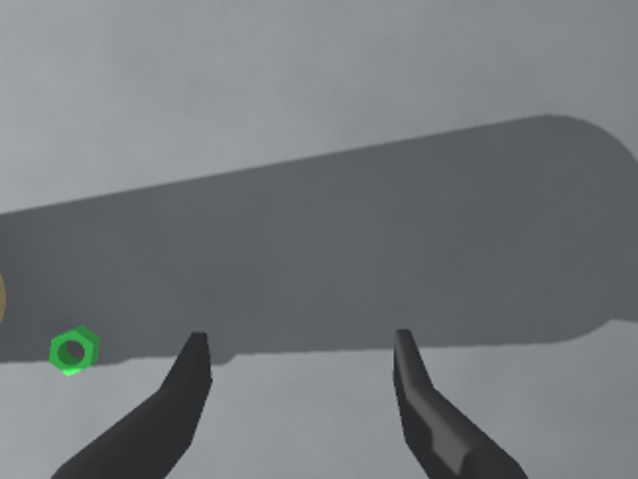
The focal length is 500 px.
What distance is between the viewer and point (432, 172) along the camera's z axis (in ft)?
0.701

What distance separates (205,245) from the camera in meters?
0.209

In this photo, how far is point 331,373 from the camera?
219 millimetres

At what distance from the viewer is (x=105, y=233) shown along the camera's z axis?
206 mm

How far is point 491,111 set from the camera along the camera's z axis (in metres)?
0.213

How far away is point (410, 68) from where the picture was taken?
0.209m

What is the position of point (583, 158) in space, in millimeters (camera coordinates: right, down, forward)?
(117, -36, 218)

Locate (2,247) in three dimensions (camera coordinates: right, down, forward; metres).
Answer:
(-0.128, 0.003, 0.203)

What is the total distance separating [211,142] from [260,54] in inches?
1.65

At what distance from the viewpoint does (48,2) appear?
19.5 cm

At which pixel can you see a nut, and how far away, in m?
(65, 359), 0.204 m

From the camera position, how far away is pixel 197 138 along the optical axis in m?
0.205
